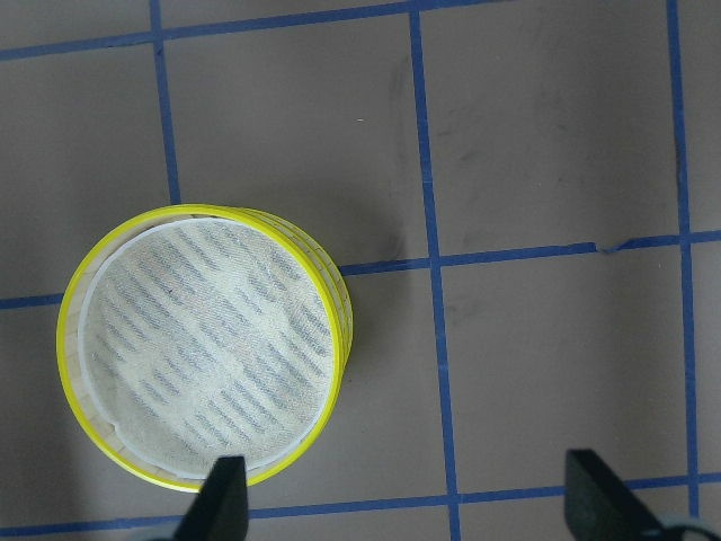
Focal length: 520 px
Looking through the camera, the spot at pixel 80,286 is about 0.414 m away.
From the viewpoint of this photo, the spot at pixel 679,121 is 0.483 m away.
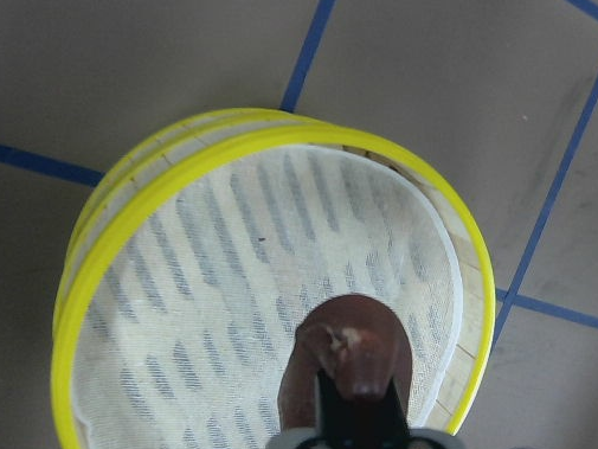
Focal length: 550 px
Looking through the camera, the spot at pixel 128,418 is about 0.273 m away.
From the viewpoint of this photo, the spot at pixel 127,305 is 0.262 m away.
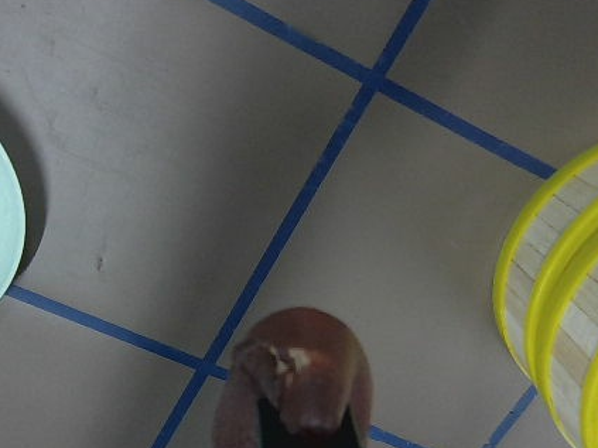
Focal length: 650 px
Looking through the camera, the spot at pixel 320,225 is about 0.453 m away.
From the viewpoint of this photo, the spot at pixel 236,272 is 0.459 m away.
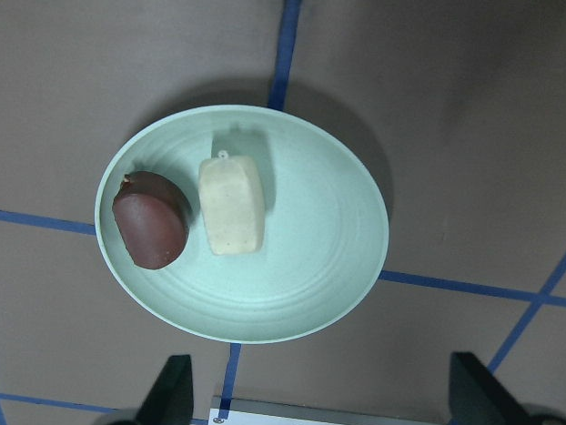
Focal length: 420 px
Looking through the camera, the spot at pixel 280,223 is about 0.307 m away.
From the viewpoint of this photo, the spot at pixel 105,58 is 0.252 m away.
